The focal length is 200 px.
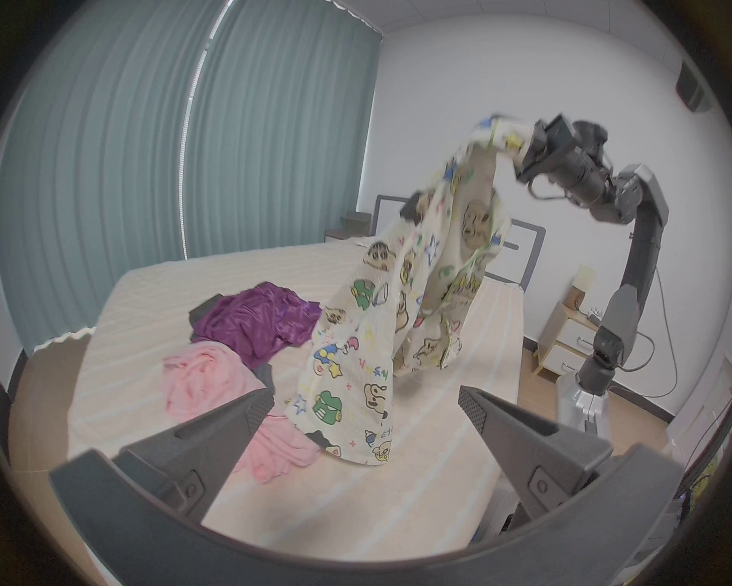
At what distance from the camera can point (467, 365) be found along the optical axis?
45.3cm

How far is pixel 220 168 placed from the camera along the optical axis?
100.8cm

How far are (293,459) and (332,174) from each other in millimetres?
2033

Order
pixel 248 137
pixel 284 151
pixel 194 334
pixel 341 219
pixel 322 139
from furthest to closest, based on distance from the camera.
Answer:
pixel 341 219 > pixel 322 139 > pixel 284 151 > pixel 248 137 > pixel 194 334

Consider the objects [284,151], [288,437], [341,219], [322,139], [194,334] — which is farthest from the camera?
[341,219]

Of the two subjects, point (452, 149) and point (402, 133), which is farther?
point (402, 133)

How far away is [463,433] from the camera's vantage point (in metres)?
0.282

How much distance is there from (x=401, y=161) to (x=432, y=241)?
1843 millimetres

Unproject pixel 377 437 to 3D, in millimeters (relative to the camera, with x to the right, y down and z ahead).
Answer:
(16, 183, 216)

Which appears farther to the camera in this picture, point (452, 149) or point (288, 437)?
point (452, 149)

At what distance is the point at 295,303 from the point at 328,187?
64.45 inches

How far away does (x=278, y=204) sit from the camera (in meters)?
1.436

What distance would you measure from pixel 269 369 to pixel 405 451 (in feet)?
0.976

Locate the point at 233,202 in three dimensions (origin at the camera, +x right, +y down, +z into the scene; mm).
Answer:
(-936, -646, 1179)

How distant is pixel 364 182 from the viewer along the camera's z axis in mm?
1933

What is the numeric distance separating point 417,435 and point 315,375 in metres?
0.200

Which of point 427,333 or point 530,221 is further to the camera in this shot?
point 530,221

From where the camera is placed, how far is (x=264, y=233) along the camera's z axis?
4.755 feet

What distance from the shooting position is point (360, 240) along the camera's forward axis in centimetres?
159.3

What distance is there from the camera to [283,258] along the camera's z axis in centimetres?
106.4

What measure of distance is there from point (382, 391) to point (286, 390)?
221 millimetres

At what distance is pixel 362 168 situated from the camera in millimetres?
1901

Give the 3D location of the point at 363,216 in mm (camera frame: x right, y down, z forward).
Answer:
(-8, -786, 1972)
